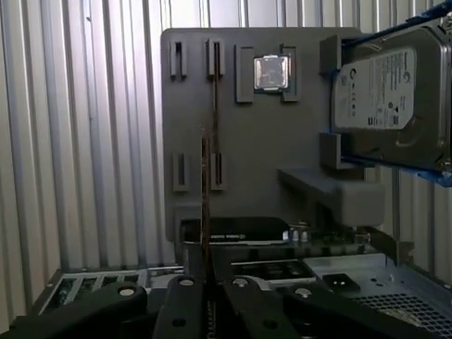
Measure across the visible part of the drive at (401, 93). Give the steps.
True span ≈ 9.9 cm
Edge pixels: (398, 165), (404, 30)
Apparent span = √((404 - 398)² + (165 - 30)²) = 135 px
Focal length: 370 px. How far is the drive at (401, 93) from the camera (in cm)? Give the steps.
Depth = focal length · true span / apparent span = 370 · 9.9 / 135 = 27.1 cm
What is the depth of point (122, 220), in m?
0.375
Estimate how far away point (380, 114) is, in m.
0.290
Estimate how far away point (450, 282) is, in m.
0.401
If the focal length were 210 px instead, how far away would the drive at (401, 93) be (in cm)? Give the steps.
Depth = focal length · true span / apparent span = 210 · 9.9 / 135 = 15.4 cm
